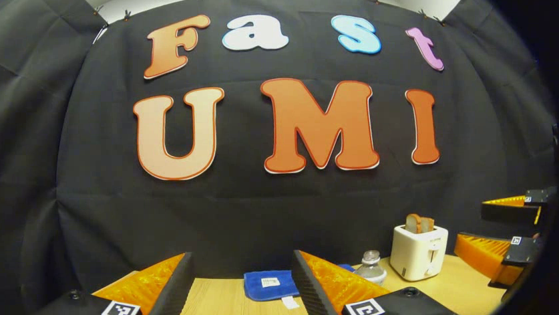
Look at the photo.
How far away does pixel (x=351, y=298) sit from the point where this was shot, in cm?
7.7 cm

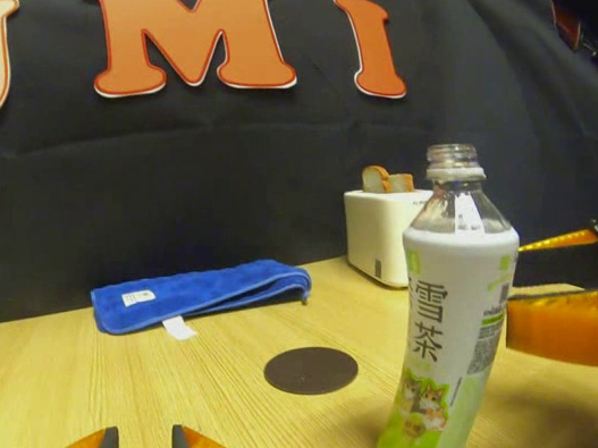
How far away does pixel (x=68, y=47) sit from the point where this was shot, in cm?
45.9 cm

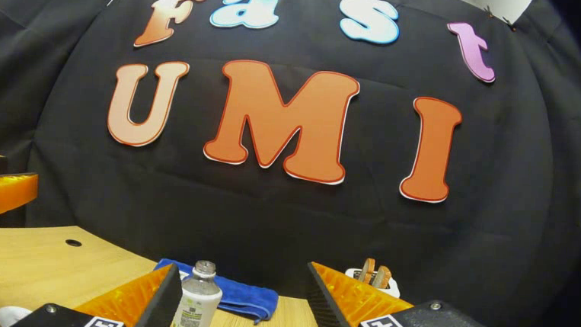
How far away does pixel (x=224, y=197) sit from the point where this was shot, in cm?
56.1 cm

